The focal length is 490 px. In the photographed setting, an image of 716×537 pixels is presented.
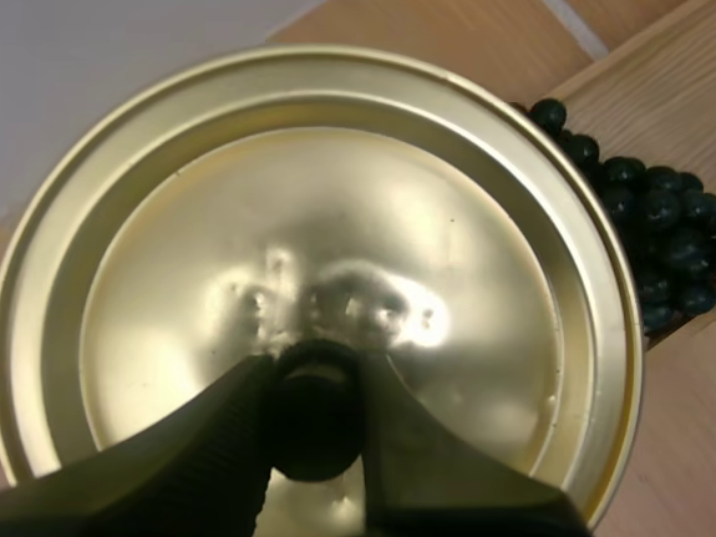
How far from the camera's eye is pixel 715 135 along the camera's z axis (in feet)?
0.951

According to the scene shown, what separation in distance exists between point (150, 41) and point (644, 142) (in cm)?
32.1

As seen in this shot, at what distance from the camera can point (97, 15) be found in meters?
0.313

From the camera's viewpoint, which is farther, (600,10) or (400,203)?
(600,10)

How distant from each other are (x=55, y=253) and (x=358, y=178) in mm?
92

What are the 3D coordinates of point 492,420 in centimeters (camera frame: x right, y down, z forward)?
(4.2, 4.7, 14.9)

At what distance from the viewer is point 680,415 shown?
0.917 feet

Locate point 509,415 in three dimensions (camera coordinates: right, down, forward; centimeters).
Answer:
(4.7, 4.6, 14.9)

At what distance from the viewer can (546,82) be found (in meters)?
0.311

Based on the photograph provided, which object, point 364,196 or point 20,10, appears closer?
point 364,196

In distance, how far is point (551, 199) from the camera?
0.144 meters

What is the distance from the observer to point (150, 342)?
0.493 feet

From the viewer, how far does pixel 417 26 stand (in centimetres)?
32.2

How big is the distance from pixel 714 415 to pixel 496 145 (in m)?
0.249

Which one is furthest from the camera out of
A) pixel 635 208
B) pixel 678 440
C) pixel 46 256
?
pixel 678 440

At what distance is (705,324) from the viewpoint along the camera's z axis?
262 mm

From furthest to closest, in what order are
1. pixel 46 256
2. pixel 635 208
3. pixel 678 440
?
pixel 678 440 > pixel 635 208 > pixel 46 256

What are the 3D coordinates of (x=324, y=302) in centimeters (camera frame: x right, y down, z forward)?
(-1.0, 1.0, 14.9)

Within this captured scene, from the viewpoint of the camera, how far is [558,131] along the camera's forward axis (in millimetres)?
269

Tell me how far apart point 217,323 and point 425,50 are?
25.2cm

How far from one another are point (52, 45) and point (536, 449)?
36.0 cm

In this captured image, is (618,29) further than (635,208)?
Yes

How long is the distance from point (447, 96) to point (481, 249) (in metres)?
0.048
